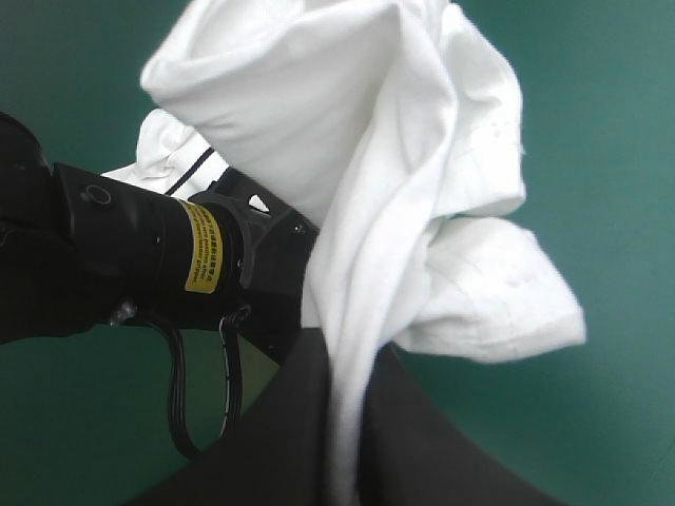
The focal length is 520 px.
Hey, which is nearer the camera, the point at (123, 228) or the point at (142, 106)? -> the point at (123, 228)
Now find how far the point at (33, 385) is from the point at (595, 420). (Unit: meters) -> 0.441m
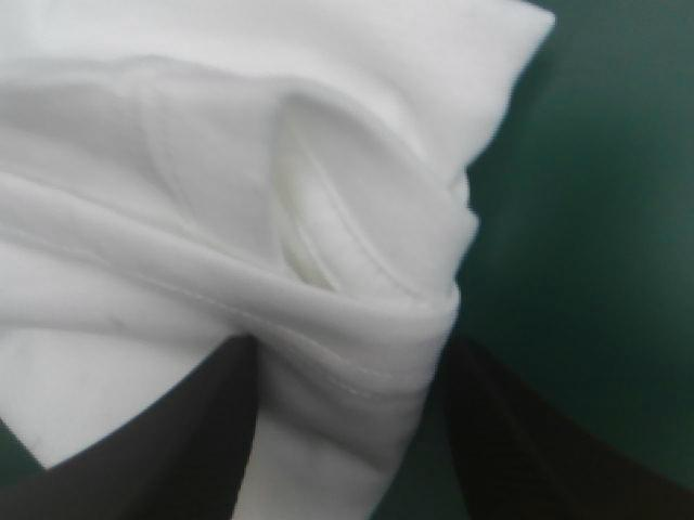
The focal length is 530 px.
Hey, which is nearer the camera, the point at (325, 497) or the point at (329, 55)? -> the point at (329, 55)
Now find how far the point at (242, 495) is from the point at (409, 349). (Unit: meters) -> 0.067m
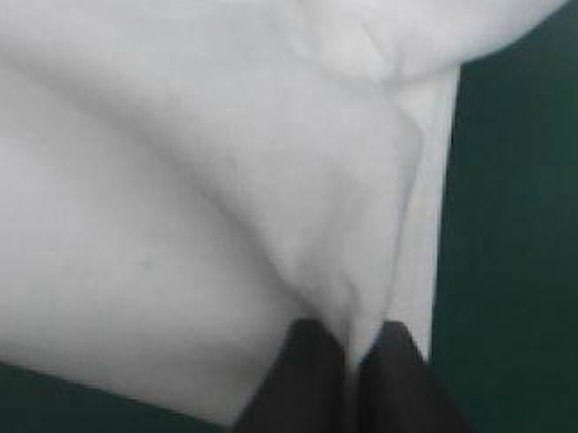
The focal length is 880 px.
Hey, which is nearer the camera, the point at (305, 375) or the point at (523, 241)? -> the point at (305, 375)
Now find how far the point at (325, 332) is from the point at (305, 375). (Unit: meters) -> 0.014m
